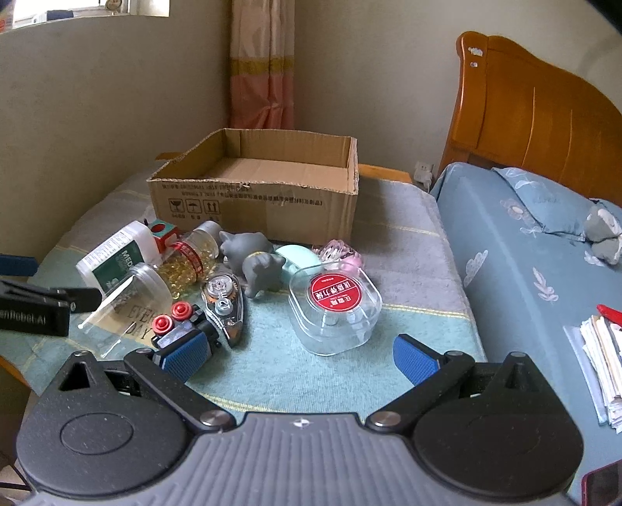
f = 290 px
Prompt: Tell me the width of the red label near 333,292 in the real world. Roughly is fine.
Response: 0.04m

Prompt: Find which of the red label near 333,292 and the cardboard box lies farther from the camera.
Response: The cardboard box

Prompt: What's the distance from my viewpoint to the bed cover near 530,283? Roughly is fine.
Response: 0.49m

